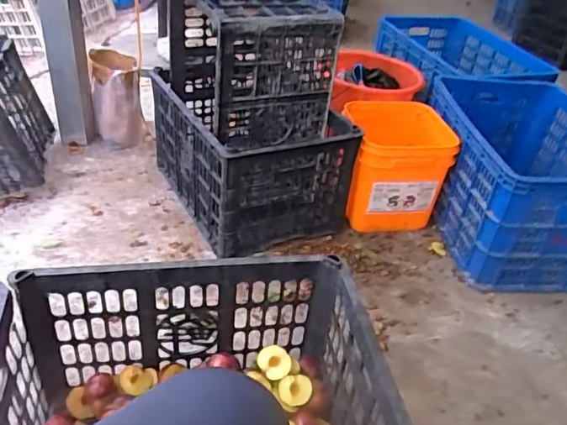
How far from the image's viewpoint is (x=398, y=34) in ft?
6.190

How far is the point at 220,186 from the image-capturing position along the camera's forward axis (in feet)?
3.682

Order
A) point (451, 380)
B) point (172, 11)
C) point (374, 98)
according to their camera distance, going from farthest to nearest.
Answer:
1. point (374, 98)
2. point (172, 11)
3. point (451, 380)

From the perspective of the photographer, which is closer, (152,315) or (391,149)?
(152,315)

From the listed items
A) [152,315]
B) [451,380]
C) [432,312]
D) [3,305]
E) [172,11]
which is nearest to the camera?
[3,305]

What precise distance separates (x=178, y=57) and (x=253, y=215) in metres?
0.474

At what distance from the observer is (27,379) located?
0.762 m

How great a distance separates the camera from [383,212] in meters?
1.301

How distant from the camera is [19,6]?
2.137 metres

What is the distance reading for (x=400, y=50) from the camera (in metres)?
1.777

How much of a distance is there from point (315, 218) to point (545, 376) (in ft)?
1.969

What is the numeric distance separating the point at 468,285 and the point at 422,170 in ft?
0.937

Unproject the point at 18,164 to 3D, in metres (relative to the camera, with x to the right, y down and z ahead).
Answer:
(-0.635, -0.116, 1.276)

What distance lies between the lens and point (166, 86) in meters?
1.308

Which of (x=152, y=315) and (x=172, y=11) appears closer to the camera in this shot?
(x=152, y=315)

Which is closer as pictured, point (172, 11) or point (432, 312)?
point (432, 312)

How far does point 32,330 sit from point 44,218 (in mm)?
572

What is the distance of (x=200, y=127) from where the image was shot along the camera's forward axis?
1156 mm

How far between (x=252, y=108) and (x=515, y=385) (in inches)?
30.14

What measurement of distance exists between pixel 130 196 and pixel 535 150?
1.151 m

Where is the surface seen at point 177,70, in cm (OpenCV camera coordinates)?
(-27.9, -37.2, 139.3)

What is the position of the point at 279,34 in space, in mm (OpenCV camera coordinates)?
(-8, -362, 1082)

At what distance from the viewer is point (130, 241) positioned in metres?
1.235
